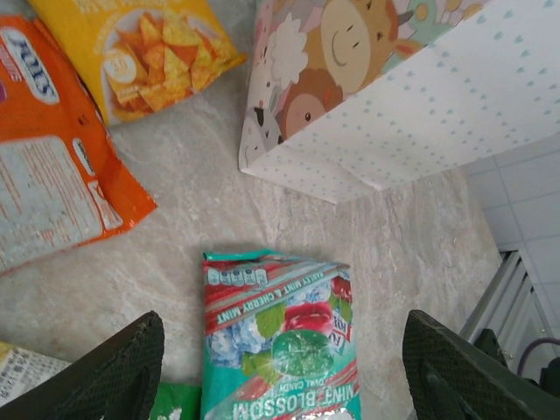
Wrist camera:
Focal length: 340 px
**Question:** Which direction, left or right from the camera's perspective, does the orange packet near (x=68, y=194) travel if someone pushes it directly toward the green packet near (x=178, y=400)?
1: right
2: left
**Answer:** 1

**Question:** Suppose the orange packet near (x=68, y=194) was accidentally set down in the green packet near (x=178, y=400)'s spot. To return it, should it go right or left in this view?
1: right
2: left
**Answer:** 2

